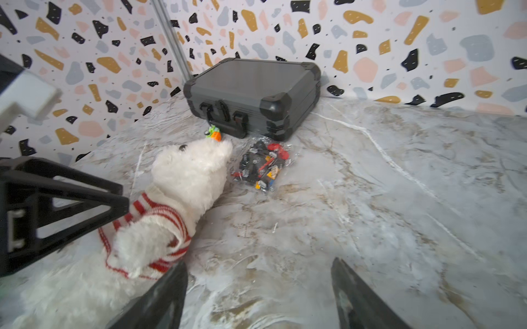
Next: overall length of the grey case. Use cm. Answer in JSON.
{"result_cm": 36.0}
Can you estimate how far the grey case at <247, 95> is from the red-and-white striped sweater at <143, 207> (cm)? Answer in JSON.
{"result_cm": 28.1}
